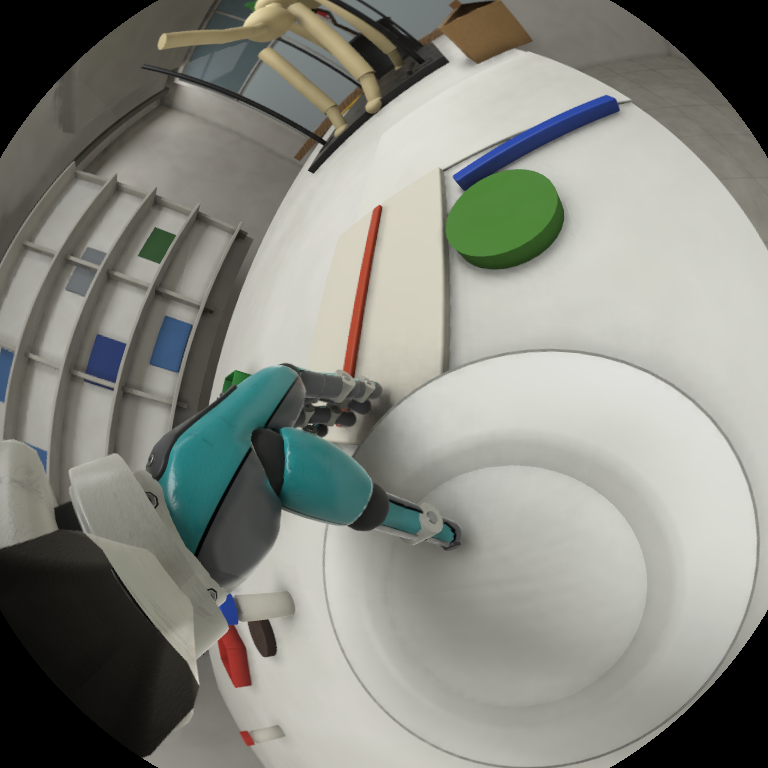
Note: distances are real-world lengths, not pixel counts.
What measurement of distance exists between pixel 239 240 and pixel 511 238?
1.853 metres

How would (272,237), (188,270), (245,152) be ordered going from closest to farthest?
1. (272,237)
2. (188,270)
3. (245,152)

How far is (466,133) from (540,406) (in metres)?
0.254

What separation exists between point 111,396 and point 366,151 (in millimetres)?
1492

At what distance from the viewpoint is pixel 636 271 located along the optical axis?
0.223 ft

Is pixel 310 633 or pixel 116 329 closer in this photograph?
pixel 310 633

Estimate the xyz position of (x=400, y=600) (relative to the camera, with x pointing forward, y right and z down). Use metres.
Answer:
(0.104, 0.008, 0.109)

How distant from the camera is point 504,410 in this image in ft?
0.290

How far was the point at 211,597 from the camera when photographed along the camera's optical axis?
0.026 meters

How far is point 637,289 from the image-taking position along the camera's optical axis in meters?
0.068

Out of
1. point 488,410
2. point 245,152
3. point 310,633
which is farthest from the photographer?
point 245,152

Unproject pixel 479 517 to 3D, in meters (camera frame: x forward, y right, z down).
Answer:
(0.093, 0.038, 0.053)

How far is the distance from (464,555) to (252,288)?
792 mm

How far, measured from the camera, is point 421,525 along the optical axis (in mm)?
73

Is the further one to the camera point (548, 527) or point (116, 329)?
point (116, 329)

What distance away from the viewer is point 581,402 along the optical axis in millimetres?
68

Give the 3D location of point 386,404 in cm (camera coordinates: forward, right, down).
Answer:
(14.4, 0.1, 1.1)

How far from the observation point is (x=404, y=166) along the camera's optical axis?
22.2 centimetres

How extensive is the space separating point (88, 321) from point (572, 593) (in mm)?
1771

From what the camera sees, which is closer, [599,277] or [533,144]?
[599,277]

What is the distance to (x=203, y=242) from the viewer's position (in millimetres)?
1228

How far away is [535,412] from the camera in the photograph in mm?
80

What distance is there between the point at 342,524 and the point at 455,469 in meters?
0.059
